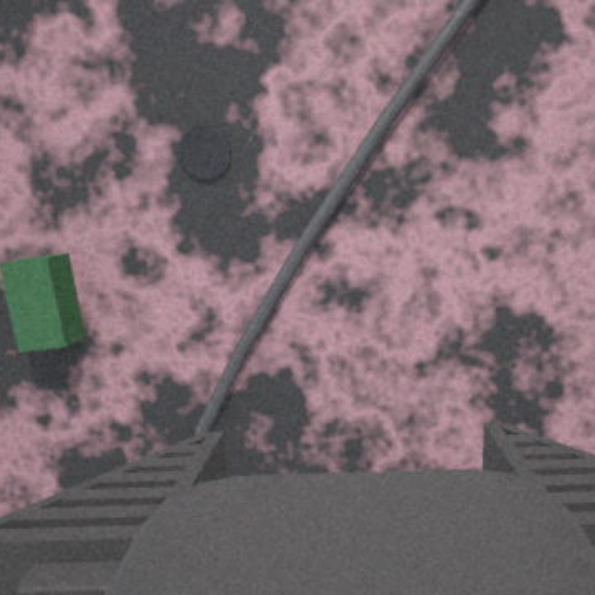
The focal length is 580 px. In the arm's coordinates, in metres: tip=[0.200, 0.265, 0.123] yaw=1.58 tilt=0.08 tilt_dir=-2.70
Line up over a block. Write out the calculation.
Block: pixel (42, 301)
Going straight down, the gripper lands at: (359, 338)
Offset right in the image ~ -0.122 m
Offset up in the image ~ 0.022 m
Image right, in the arm's axes = (cos(yaw), sin(yaw)) = (cos(1.58), sin(1.58)) = (-0.009, 1.000)
Image up, in the arm's axes = (-sin(yaw), cos(yaw)) = (-1.000, -0.009)
Move = offset right * image right + offset up * image up = -0.122 * (-0.009, 1.000) + 0.022 * (-1.000, -0.009) = (-0.021, -0.122) m
Target = tip + move = (0.200, 0.265) + (-0.021, -0.122) = (0.179, 0.143) m
Length of the move = sqrt((-0.021)**2 + (-0.122)**2) = 0.124 m
Lined up before moving (within 0.02 m)? 0.124 >= 0.02, so no
